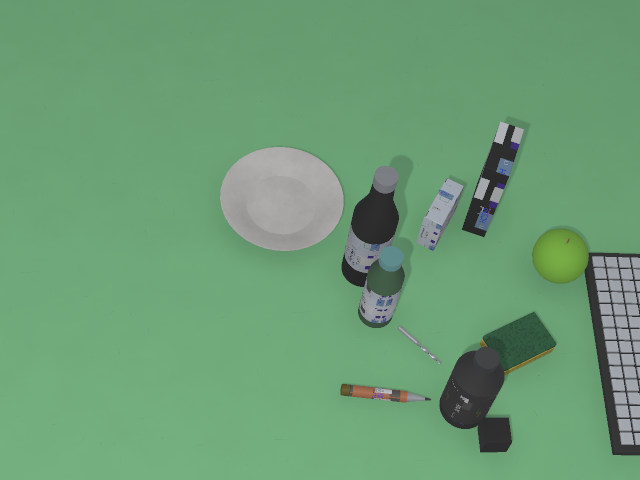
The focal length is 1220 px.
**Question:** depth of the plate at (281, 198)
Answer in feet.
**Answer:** 5.7 ft

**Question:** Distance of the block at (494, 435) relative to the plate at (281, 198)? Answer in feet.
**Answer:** 1.5 ft

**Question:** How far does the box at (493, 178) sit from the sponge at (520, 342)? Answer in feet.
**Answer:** 0.7 ft

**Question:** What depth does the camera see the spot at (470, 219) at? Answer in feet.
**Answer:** 5.6 ft

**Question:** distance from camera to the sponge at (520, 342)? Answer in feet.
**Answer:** 5.4 ft

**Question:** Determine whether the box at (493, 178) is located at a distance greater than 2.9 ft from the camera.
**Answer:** yes

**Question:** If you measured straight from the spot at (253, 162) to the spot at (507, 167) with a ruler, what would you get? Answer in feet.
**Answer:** 1.2 ft

